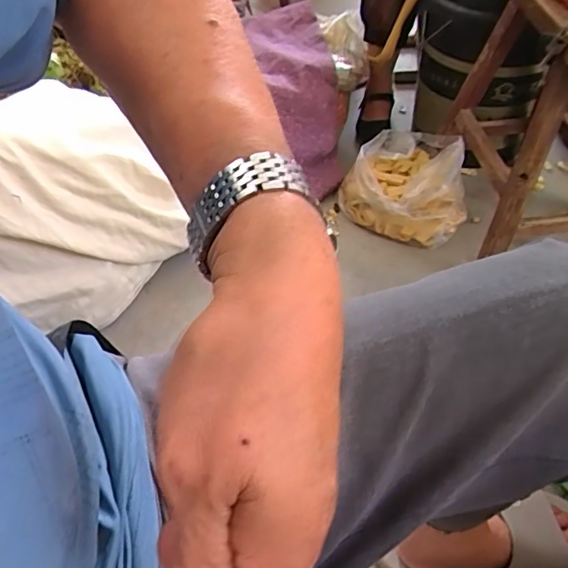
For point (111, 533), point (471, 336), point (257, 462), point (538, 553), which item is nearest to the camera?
point (257, 462)

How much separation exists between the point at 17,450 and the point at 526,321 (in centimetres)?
27.1

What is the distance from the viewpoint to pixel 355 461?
1.004ft

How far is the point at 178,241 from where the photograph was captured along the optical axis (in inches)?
37.15

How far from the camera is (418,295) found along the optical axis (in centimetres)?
33.1

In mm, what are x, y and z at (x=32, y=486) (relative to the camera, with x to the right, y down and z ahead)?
(-92, 74, 185)

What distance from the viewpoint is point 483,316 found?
30.6cm

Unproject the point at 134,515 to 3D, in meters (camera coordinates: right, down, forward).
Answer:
(-0.075, 0.115, 0.251)

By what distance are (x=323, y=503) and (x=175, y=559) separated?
48 millimetres

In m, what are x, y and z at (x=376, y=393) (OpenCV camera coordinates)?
(0.055, 0.066, 0.303)

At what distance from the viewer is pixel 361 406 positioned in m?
0.302

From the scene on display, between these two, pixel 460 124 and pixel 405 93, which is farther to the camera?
pixel 405 93

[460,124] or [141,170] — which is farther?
[460,124]

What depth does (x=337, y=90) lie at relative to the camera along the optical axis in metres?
1.161

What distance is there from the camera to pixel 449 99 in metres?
1.123

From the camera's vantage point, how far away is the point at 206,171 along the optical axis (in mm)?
187

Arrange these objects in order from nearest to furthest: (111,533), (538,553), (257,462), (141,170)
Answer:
(257,462)
(111,533)
(538,553)
(141,170)

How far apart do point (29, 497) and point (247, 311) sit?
0.109 meters

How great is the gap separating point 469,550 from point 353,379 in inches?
15.99

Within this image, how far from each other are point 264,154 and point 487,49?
92.4cm

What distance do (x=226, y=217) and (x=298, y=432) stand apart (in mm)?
76

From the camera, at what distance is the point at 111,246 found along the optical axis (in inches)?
33.39

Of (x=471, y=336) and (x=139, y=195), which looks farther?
(x=139, y=195)
